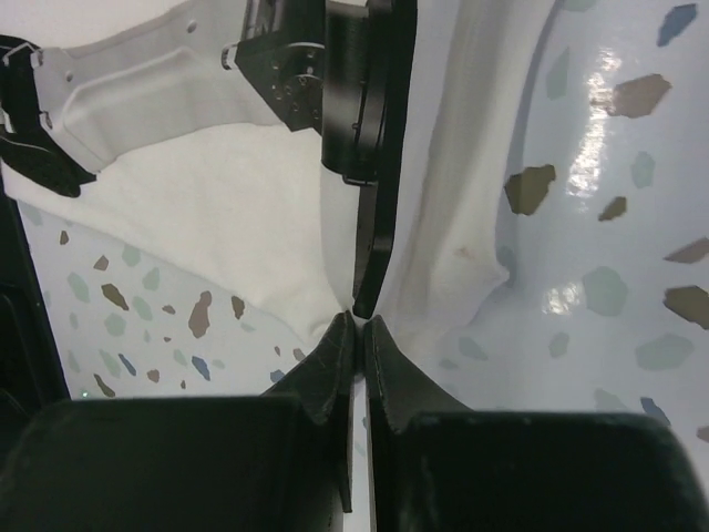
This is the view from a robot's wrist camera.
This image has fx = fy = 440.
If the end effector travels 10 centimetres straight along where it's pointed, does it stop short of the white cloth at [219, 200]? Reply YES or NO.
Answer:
NO
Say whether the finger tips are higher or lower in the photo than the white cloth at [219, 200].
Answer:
lower
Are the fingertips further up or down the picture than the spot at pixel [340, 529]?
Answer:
up
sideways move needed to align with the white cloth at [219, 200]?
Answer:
left: 0.062 metres
